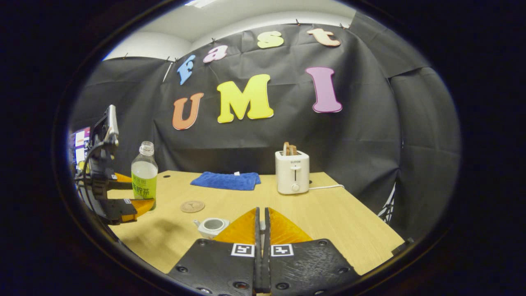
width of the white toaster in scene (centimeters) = 12.2
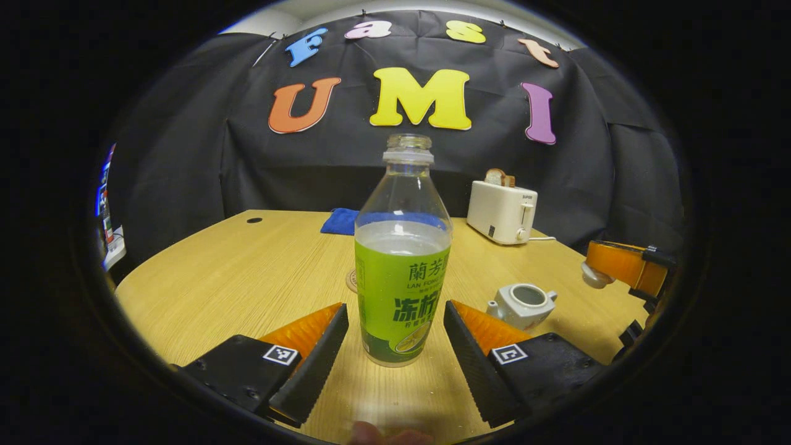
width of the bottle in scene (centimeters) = 4.8
